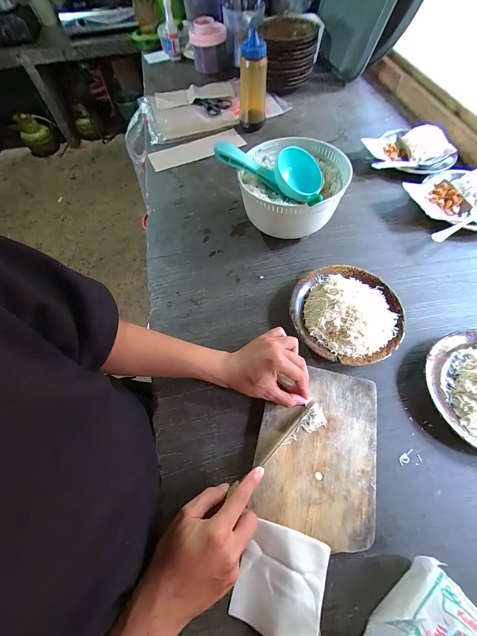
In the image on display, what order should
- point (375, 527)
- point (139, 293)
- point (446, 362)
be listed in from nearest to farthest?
1. point (375, 527)
2. point (446, 362)
3. point (139, 293)

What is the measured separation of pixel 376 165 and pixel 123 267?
1620 mm

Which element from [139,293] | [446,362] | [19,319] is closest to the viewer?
[19,319]

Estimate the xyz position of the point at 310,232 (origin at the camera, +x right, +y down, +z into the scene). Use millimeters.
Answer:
(139, -167, 487)

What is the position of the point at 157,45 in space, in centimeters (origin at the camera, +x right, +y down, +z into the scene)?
(-33.7, -113.4, 104.6)

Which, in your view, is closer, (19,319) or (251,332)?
(19,319)

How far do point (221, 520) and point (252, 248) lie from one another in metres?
0.451

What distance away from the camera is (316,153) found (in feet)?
1.681

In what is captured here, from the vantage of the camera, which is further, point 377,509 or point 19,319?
point 377,509

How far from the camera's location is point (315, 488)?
0.331m

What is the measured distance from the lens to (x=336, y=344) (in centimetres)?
40.1

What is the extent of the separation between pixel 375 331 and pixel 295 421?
0.189 m

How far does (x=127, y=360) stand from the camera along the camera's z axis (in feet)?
1.130

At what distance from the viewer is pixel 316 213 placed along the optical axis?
439 millimetres

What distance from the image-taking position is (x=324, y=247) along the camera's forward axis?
0.524 meters

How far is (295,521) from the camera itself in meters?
0.314

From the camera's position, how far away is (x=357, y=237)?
0.530m

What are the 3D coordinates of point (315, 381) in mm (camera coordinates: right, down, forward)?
(119, 99, 388)

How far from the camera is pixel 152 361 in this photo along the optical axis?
352mm

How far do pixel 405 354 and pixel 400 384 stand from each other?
0.173ft

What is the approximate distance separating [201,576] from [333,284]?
1.352ft

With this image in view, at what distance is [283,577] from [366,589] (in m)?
0.099

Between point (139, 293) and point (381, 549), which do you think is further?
point (139, 293)
